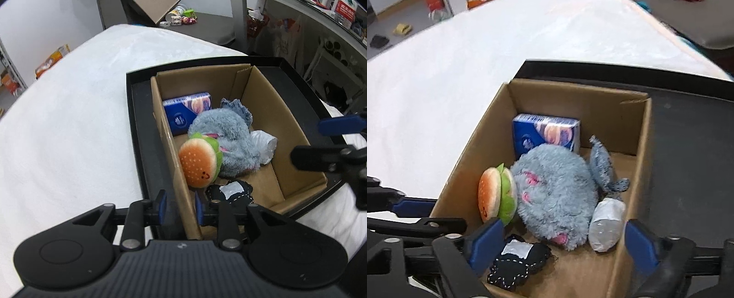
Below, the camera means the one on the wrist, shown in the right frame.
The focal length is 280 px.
Prompt: I'd like the distance from the camera to the point at <702, 211>.
Response: 10.6 inches

Prompt: I'd like the distance from the camera to the point at <465, 111>.
Response: 17.2 inches

Prompt: I'd like the distance from the camera to the black tray @ <726, 152>.
Response: 11.9 inches

Prompt: I'd like the distance from the camera to the point at <524, 132>.
Response: 12.3 inches

Prompt: I'd like the distance from the camera to the point at <497, 27>.
Response: 23.4 inches

Prompt: I'd like the distance from the camera to the point at <445, 32>.
Response: 25.5 inches

